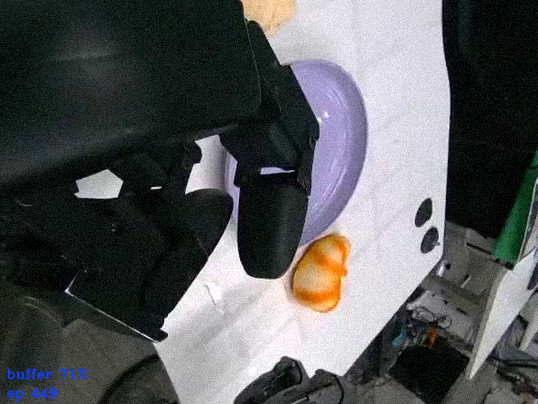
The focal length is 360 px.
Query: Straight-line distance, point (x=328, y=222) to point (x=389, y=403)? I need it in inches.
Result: Close to 119.3 inches.
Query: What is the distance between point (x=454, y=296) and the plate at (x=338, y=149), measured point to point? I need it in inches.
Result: They're about 42.2 inches apart.
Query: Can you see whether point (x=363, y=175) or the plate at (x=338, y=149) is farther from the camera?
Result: Point (x=363, y=175) is further.
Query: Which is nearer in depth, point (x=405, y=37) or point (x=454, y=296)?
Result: Point (x=405, y=37) is closest.
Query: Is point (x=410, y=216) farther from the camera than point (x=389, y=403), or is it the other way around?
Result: That's point (x=389, y=403).
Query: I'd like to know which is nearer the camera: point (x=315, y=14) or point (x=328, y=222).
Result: Point (x=315, y=14) is nearer.
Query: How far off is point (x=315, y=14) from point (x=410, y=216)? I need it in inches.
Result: Roughly 15.9 inches in a straight line.
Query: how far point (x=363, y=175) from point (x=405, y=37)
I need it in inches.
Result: Approximately 7.3 inches.
